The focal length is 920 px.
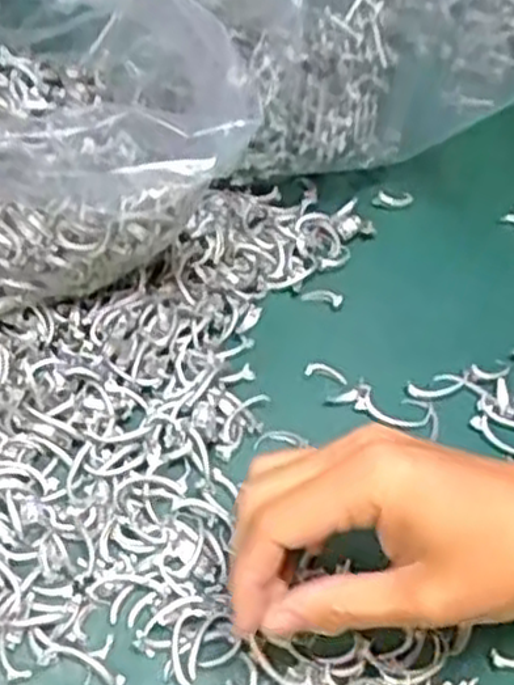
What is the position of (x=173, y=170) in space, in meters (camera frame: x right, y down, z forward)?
(-0.032, -0.065, 0.361)

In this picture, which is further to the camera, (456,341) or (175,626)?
(456,341)

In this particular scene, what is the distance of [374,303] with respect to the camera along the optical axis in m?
0.458

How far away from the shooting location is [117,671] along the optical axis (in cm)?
32.6

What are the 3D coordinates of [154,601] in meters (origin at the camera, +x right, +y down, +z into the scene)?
(-0.039, 0.099, 0.343)

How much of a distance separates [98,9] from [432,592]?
0.263 meters

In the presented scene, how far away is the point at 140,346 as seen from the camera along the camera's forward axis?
418mm

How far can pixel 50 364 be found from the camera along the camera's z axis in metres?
0.398

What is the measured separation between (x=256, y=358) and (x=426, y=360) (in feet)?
0.257

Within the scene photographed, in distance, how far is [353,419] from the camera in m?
0.409

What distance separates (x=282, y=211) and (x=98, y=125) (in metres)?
0.123

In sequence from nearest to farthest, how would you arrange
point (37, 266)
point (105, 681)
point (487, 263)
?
point (105, 681)
point (37, 266)
point (487, 263)

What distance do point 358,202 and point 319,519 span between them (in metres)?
0.252

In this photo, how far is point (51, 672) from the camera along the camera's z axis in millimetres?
324

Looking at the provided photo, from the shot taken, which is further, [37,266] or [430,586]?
[37,266]

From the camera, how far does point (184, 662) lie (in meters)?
0.329

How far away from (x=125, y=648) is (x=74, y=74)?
9.63 inches

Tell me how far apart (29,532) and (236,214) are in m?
0.205

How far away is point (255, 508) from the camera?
296 mm

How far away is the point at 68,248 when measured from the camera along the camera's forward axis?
389 millimetres

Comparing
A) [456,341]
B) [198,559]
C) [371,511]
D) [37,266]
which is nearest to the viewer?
[371,511]

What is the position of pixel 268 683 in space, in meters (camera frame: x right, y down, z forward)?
(0.004, 0.123, 0.324)

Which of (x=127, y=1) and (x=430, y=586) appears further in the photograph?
(x=127, y=1)
